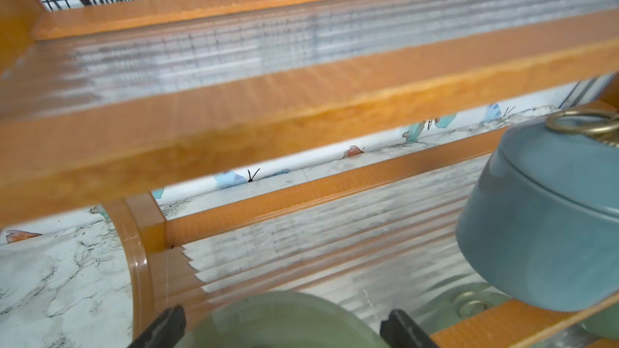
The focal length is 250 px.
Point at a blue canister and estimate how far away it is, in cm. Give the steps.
Pixel: (546, 229)
Opposite edges: (545, 120), (545, 308)
Size in the image = 308 - 120 = 188 px
True size ≈ 9.3 cm
Depth = focal length × true size / size in the image = 250 × 9.3 / 188 = 12.4 cm
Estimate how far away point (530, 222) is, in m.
0.12
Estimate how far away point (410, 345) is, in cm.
7.4
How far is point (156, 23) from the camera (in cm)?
10.5
